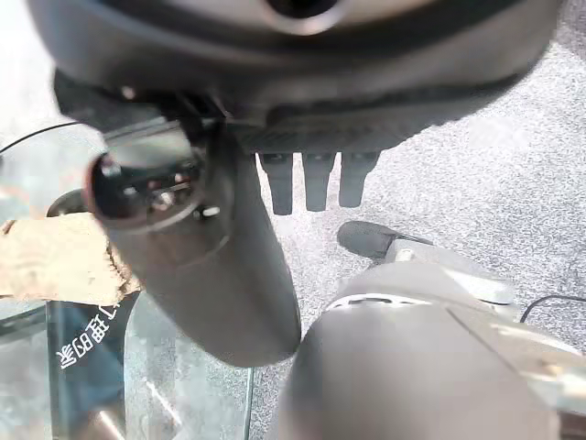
range to the spot at (84, 44):
5 centimetres
larger camera distance the spot at (238, 288) or the spot at (226, 357):
the spot at (226, 357)
the spot at (367, 161) depth estimate:
10 centimetres
measured distance the spot at (226, 357) to the spot at (462, 342):
8 centimetres
depth reading for the spot at (462, 342):
8 centimetres
camera-to-spot at (474, 349) distance:
7 centimetres
the spot at (444, 312) depth estimate:
12 centimetres
